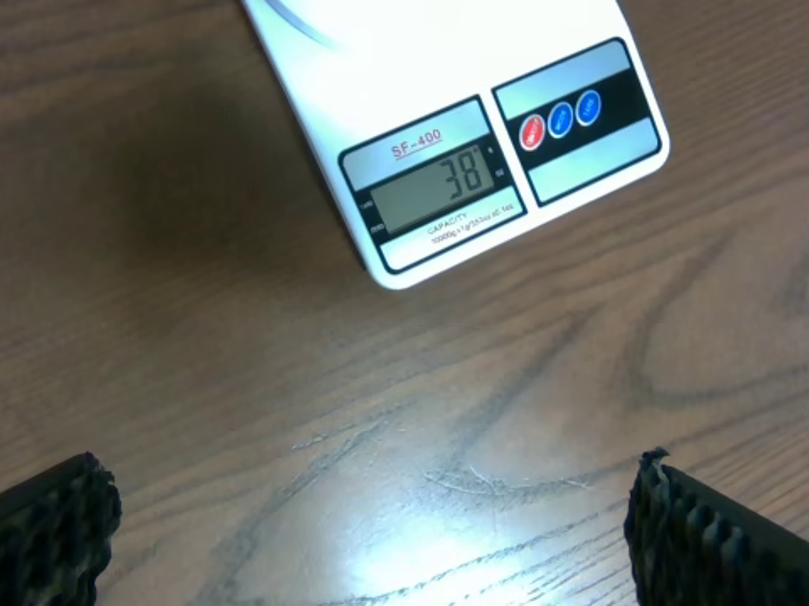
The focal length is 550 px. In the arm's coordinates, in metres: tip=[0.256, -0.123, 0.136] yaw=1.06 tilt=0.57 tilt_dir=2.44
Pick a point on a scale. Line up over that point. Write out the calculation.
Scale: at (476, 103)
Going straight down, the gripper lands at: (334, 414)
Offset right in the picture ≈ 0.056 m
Offset up in the picture ≈ 0.132 m
Picture right, in the arm's axes = (cos(yaw), sin(yaw)) = (cos(1.06), sin(1.06)) = (0.489, 0.872)
Picture up, in the arm's axes = (-sin(yaw), cos(yaw)) = (-0.872, 0.489)
Move = offset right · picture right + offset up · picture up = 0.056 · (0.489, 0.872) + 0.132 · (-0.872, 0.489) = (-0.088, 0.113) m
New position = tip + move = (0.256, -0.123) + (-0.088, 0.113) = (0.168, -0.010) m
Distance to move = √((-0.088)² + 0.113²) = 0.143 m
Lined up before the move (within 0.02 m)? 0.143 ≥ 0.02, so no
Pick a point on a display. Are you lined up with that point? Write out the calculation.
Display: at (452, 179)
Going straight down, the gripper lands at: (334, 414)
Offset right in the picture ≈ 0.047 m
Offset up in the picture ≈ 0.100 m
Picture right, in the arm's axes = (cos(yaw), sin(yaw)) = (cos(1.06), sin(1.06)) = (0.489, 0.872)
Picture up, in the arm's axes = (-sin(yaw), cos(yaw)) = (-0.872, 0.489)
Move = offset right · picture right + offset up · picture up = 0.047 · (0.489, 0.872) + 0.100 · (-0.872, 0.489) = (-0.064, 0.090) m
New position = tip + move = (0.256, -0.123) + (-0.064, 0.090) = (0.192, -0.033) m
Distance to move = √((-0.064)² + 0.090²) = 0.110 m
Lined up (within 0.02 m)? 0.110 ≥ 0.02, so no
